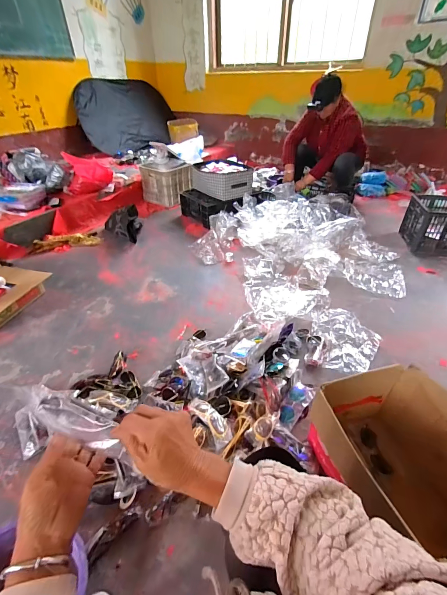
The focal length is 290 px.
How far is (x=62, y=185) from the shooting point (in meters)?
2.43

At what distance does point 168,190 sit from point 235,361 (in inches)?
81.93

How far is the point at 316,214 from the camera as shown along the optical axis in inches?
72.45

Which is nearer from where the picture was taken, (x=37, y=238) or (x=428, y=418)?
(x=428, y=418)

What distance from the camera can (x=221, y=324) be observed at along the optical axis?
1.35 meters

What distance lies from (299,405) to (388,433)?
286mm

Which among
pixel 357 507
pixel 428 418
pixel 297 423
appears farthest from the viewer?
pixel 297 423

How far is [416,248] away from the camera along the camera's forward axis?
1851 millimetres

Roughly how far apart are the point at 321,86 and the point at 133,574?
103.76 inches

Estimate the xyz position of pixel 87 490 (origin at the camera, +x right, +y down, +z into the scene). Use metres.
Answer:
(-0.170, 0.241, 0.366)

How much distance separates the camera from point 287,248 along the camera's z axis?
1.84m

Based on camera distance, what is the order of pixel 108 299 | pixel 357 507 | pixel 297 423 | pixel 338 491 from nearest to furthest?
pixel 357 507
pixel 338 491
pixel 297 423
pixel 108 299

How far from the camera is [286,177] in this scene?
2.35m

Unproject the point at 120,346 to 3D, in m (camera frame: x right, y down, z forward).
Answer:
(-0.438, 0.208, 1.249)

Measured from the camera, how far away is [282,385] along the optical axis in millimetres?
1001

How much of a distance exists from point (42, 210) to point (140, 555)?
220.8 centimetres

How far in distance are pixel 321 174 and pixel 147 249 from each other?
4.963 feet

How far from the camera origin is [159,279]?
164.7 cm

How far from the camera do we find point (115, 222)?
6.995 ft

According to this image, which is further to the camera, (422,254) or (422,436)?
(422,254)

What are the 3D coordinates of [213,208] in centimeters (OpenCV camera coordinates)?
(-7.3, -66.2, 218.4)

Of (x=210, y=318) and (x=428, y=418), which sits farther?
(x=210, y=318)

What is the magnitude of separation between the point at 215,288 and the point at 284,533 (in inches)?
54.75
